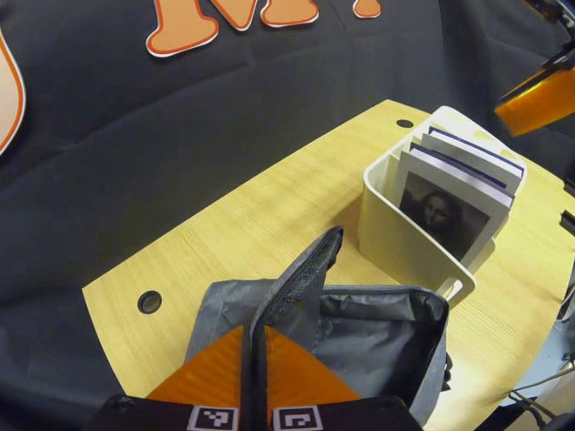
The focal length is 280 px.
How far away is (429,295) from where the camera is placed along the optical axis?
0.347 m

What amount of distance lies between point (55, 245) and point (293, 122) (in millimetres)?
619

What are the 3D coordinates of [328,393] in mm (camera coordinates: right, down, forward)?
(18, 71, 80)

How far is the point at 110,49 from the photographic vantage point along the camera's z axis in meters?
0.248

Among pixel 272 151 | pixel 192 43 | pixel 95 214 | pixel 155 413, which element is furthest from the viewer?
pixel 272 151

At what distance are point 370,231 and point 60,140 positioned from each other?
1.656ft

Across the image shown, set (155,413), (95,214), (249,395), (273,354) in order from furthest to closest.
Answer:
1. (95,214)
2. (273,354)
3. (249,395)
4. (155,413)

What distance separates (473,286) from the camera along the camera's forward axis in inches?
12.15

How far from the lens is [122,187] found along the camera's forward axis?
1.383 feet

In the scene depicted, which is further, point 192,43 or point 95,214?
point 95,214

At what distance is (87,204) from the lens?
1.260ft

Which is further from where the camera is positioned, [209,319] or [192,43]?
[209,319]

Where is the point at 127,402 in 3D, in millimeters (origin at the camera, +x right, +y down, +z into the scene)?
(-46, 67, 56)

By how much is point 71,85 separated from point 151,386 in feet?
1.791

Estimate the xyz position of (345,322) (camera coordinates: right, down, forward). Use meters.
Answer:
(0.094, 0.185, 0.395)

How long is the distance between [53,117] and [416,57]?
4.089 feet

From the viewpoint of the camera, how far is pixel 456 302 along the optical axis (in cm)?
36.8

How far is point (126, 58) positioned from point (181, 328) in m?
0.506

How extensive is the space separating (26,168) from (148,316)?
373 mm

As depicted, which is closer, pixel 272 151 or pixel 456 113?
pixel 456 113

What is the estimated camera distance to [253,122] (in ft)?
1.848

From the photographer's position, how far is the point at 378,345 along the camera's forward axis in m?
0.362

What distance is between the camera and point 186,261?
1.769 ft
